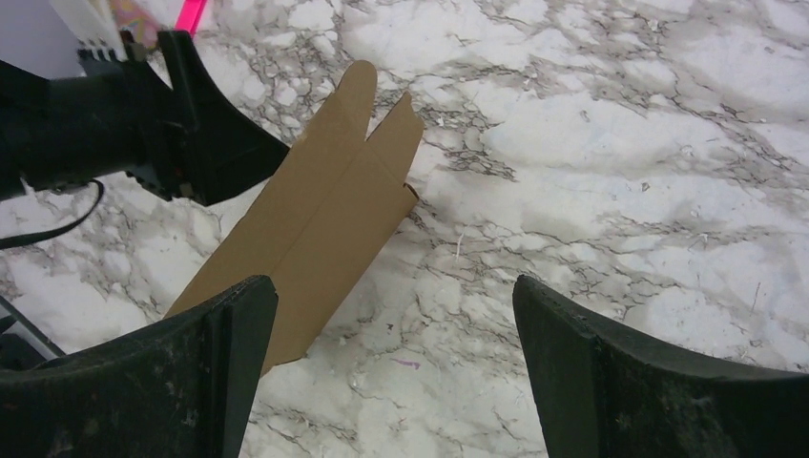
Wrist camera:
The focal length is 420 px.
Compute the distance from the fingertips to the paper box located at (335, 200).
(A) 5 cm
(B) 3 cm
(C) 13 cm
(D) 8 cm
(C)
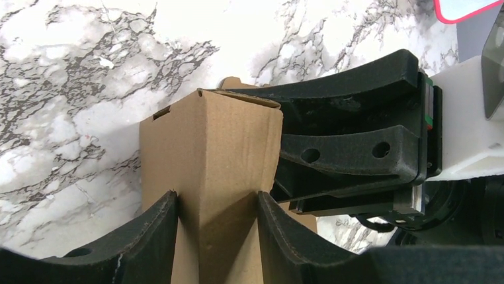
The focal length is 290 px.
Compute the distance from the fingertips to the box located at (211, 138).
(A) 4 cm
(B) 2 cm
(A)
